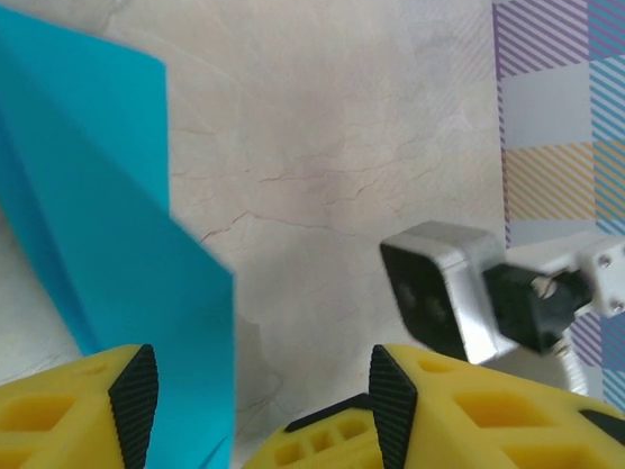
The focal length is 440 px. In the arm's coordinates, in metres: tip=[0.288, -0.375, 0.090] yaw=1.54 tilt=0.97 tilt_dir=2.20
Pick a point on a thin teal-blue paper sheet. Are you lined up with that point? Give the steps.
Thin teal-blue paper sheet: at (61, 108)
Where the gripper would land if it went straight down: (95, 324)
Offset right in the image ≈ -0.014 m
Offset up in the image ≈ 0.066 m
Image right, in the arm's axes = (cos(yaw), sin(yaw)) = (cos(1.54), sin(1.54)) = (0.031, 1.000)
Image up, in the arm's axes = (-sin(yaw), cos(yaw)) = (-1.000, 0.031)
Move = offset right * image right + offset up * image up = -0.014 * (0.031, 1.000) + 0.066 * (-1.000, 0.031) = (-0.066, -0.012) m
Goal = tip + move = (0.288, -0.375) + (-0.066, -0.012) = (0.222, -0.387) m
Length of the move = sqrt((-0.066)^2 + (-0.012)^2) = 0.067 m
Lined up (within 0.02 m)? 0.067 >= 0.02, so no
